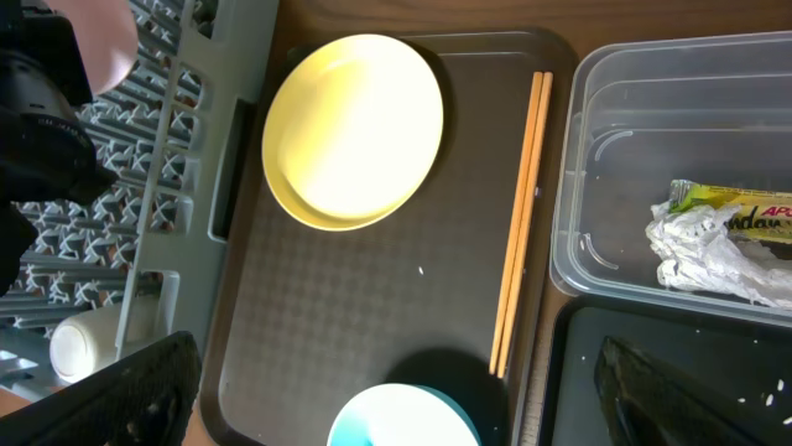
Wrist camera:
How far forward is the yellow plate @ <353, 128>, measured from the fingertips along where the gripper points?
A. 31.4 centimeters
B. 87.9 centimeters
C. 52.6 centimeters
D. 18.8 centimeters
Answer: A. 31.4 centimeters
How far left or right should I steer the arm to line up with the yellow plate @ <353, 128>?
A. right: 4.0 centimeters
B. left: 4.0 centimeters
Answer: B. left: 4.0 centimeters
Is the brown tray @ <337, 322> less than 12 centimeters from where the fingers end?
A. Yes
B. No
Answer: B. No
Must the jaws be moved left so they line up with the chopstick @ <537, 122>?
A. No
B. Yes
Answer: A. No
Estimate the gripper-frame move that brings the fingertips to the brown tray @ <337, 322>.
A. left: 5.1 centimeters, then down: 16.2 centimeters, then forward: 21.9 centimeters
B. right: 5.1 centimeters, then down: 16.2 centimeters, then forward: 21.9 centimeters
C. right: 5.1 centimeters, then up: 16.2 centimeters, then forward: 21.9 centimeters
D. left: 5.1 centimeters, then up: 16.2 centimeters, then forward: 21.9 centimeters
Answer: A. left: 5.1 centimeters, then down: 16.2 centimeters, then forward: 21.9 centimeters
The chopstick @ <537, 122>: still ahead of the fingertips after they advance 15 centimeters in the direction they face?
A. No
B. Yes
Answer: B. Yes
